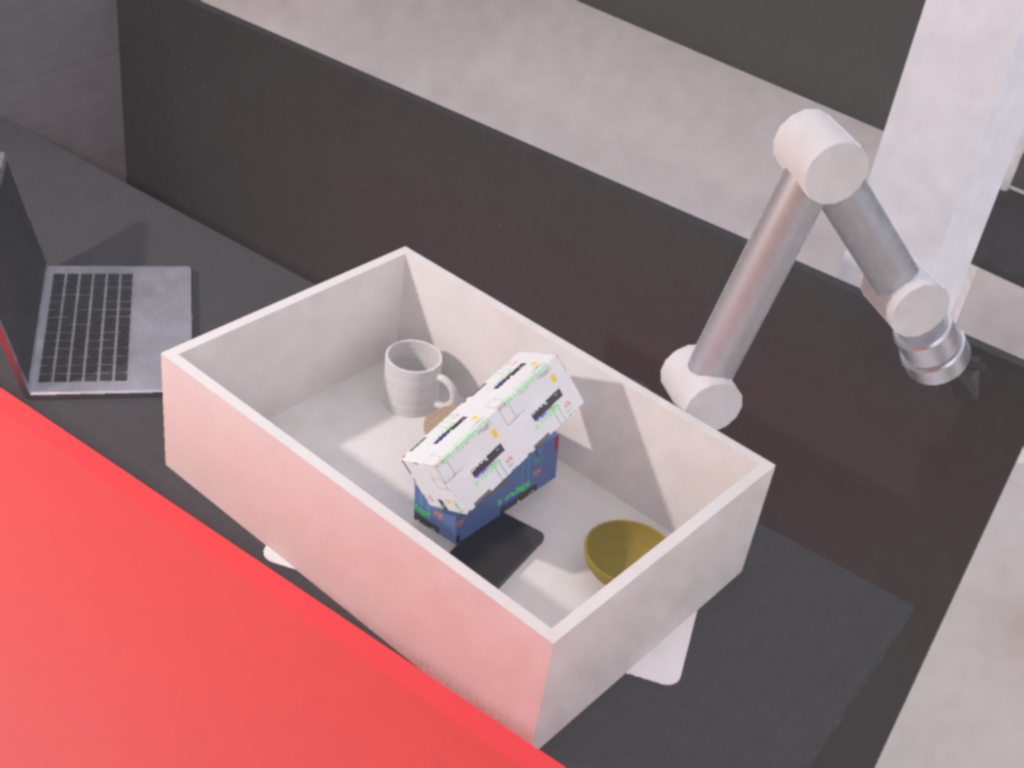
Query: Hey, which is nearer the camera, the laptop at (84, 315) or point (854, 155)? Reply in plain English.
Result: Point (854, 155).
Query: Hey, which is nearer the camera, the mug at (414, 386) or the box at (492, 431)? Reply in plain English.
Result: The box.
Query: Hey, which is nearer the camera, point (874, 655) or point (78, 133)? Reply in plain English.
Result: Point (874, 655).
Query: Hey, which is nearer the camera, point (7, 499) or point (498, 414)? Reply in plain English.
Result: Point (7, 499).
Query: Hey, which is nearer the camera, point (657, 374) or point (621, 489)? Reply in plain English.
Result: Point (621, 489).
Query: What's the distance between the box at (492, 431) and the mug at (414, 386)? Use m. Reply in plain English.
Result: Looks like 0.26 m.
